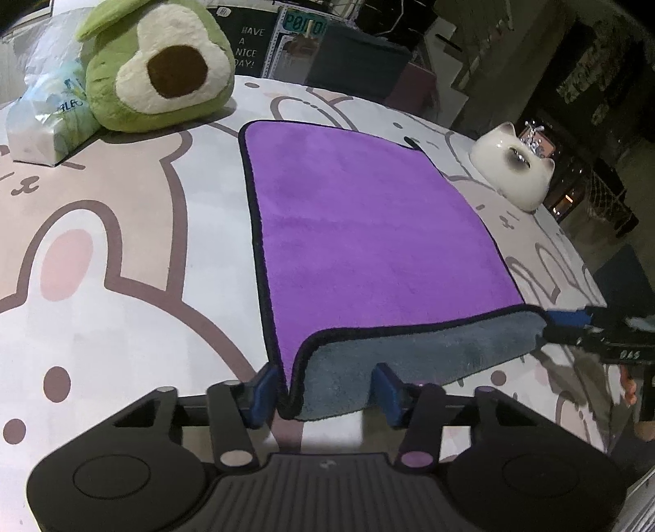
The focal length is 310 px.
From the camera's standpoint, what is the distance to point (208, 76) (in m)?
0.240

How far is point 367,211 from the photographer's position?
0.903ft

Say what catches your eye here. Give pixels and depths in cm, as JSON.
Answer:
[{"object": "bunny-print table cover", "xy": [123, 253], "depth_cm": 17.3}]

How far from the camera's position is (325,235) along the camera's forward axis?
9.33 inches

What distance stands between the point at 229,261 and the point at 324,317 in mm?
75

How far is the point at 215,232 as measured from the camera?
209 mm

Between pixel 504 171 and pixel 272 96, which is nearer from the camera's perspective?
pixel 272 96

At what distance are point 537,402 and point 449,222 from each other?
0.217 meters

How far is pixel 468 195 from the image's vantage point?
1.340 feet

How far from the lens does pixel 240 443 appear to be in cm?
6.7

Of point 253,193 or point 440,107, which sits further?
point 440,107

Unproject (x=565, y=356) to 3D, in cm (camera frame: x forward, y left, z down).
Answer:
(29.0, -29.8, 7.1)

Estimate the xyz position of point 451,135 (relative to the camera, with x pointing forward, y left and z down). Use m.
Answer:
(0.577, -0.283, -0.369)

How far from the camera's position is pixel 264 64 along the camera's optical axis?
146.5 centimetres

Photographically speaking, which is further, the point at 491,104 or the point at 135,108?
the point at 491,104

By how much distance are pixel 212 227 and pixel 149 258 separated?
0.177 ft

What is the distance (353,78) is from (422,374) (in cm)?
118.2

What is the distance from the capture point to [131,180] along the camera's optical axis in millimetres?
208
